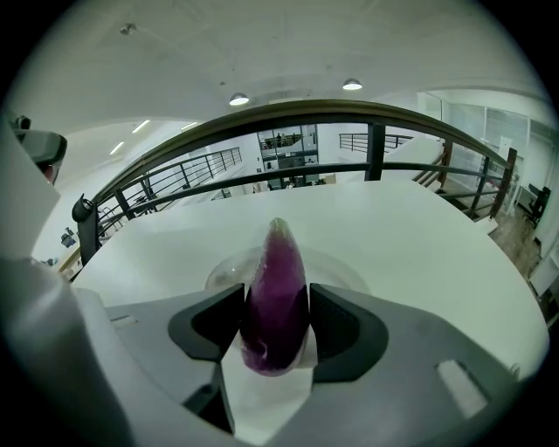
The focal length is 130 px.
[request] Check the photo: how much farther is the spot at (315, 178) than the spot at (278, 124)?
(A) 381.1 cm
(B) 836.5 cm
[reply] B
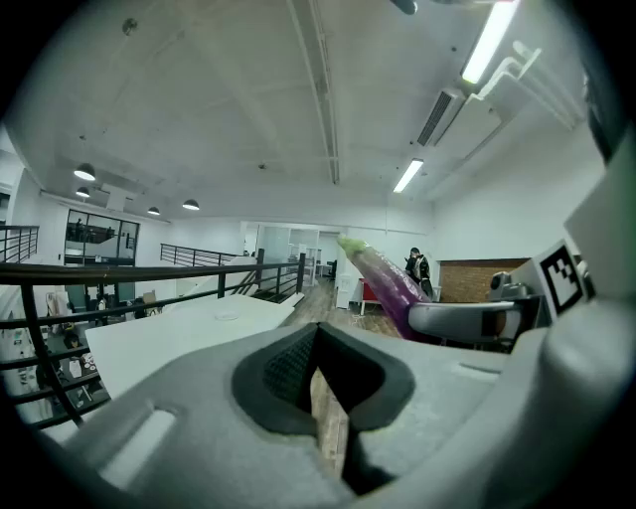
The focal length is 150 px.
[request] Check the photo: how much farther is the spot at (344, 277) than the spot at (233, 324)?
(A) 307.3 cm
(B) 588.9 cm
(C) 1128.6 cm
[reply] A
